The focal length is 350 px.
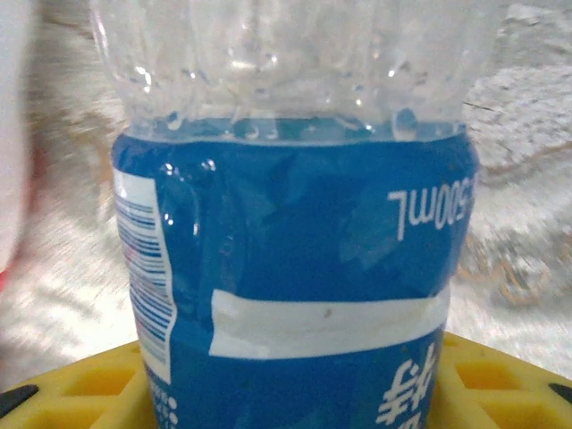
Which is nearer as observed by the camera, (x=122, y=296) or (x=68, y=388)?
(x=68, y=388)

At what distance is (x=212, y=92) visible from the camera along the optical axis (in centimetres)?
13.7

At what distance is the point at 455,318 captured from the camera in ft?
0.497

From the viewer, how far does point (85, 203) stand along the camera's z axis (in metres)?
0.153

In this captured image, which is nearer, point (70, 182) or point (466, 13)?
point (466, 13)

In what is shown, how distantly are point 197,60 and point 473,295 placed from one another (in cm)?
14.8

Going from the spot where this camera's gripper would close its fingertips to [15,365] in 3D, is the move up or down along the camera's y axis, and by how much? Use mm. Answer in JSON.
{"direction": "down", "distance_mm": 42}

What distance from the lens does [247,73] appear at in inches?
5.28

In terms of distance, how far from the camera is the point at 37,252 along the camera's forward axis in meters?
0.161

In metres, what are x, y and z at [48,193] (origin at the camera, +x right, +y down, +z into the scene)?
(-0.106, -0.010, 0.153)

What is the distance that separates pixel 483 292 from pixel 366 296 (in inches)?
4.75

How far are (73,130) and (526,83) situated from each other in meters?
0.179

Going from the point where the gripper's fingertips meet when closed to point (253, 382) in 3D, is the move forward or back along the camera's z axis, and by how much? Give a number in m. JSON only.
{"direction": "back", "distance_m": 0.043}

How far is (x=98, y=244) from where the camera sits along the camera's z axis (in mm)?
157

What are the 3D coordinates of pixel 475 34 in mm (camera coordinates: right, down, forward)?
(68, -65, 124)

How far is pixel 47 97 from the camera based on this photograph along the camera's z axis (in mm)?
143

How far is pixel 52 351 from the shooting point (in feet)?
0.569

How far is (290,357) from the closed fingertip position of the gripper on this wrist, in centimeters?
4.6

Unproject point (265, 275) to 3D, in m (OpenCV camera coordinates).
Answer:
(-0.003, 0.009, 0.050)

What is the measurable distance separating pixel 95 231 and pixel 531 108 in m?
0.185

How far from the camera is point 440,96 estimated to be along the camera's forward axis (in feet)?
0.435

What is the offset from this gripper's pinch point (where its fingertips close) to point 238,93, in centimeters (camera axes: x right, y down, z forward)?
(-2.0, -8.3, 4.3)

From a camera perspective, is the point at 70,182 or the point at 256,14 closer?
the point at 256,14

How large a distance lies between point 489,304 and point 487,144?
68 millimetres

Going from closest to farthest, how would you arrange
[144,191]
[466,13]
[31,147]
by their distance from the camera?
[144,191]
[466,13]
[31,147]

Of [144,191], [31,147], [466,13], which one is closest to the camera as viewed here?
[144,191]

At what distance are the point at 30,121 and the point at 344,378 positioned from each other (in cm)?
16.3
